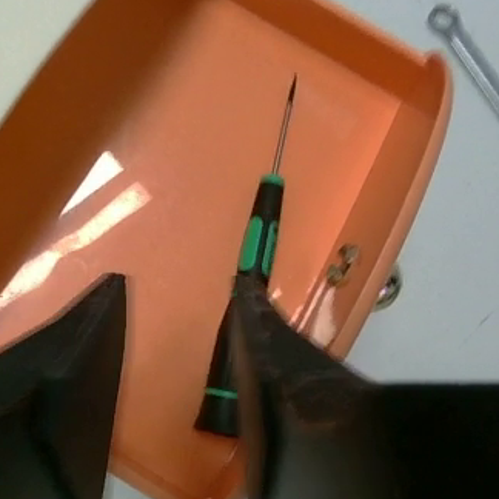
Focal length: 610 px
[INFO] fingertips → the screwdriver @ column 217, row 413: 0.075 m.
